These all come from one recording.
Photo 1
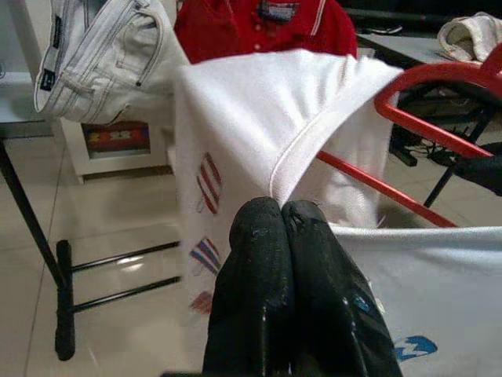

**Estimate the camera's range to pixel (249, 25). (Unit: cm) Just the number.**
65.9

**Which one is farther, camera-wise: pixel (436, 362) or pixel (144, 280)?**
pixel (144, 280)

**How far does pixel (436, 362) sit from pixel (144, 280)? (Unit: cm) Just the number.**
86.6

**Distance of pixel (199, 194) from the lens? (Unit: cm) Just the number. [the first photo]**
22.4

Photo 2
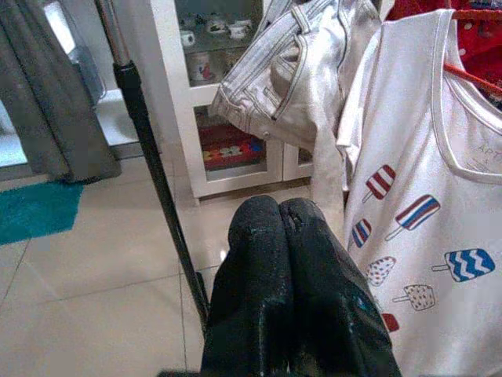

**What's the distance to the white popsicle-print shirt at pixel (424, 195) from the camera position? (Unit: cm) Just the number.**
36.5

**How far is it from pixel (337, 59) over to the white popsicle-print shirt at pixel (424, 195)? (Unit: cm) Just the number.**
18.6

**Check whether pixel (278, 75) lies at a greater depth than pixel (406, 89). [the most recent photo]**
Yes

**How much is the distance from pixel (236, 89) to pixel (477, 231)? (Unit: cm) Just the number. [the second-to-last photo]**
14.0

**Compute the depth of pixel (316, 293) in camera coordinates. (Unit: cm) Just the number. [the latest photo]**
6.1

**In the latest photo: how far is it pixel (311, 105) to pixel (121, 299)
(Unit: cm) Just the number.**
82.4

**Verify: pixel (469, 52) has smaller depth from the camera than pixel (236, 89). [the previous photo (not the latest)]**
No

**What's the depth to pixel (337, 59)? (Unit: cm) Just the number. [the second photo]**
36.1

